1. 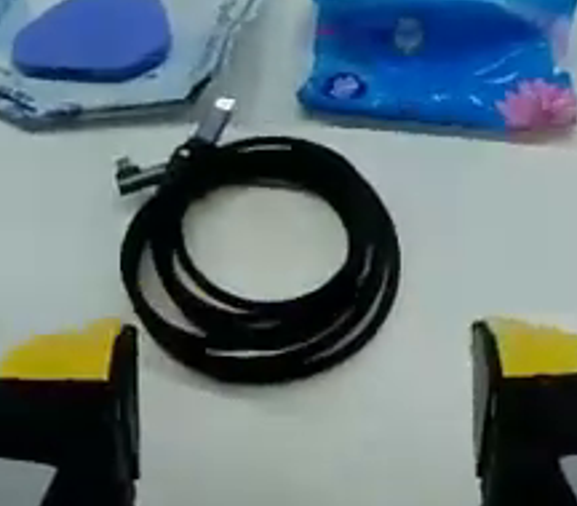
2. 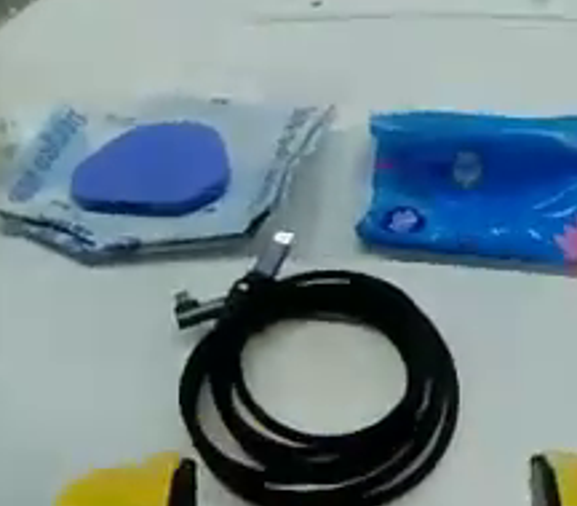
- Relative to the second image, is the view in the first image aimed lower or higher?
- Lower.
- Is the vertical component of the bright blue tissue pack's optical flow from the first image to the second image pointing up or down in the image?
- Down.
